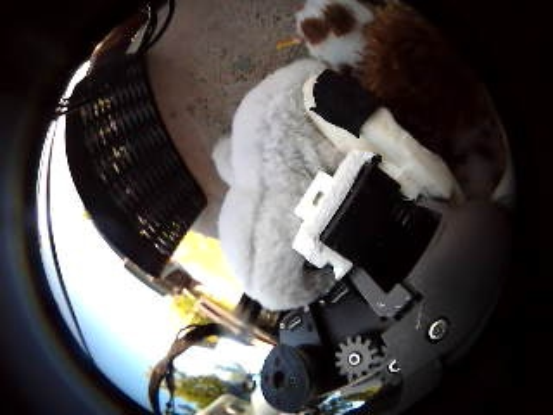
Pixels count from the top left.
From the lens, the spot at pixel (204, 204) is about twenty centimetres away.
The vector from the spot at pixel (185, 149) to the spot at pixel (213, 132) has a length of six centimetres.
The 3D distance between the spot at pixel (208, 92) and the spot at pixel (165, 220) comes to fifteen centimetres.
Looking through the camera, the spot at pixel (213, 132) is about twelve centimetres away.
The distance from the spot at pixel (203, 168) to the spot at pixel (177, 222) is eight centimetres.
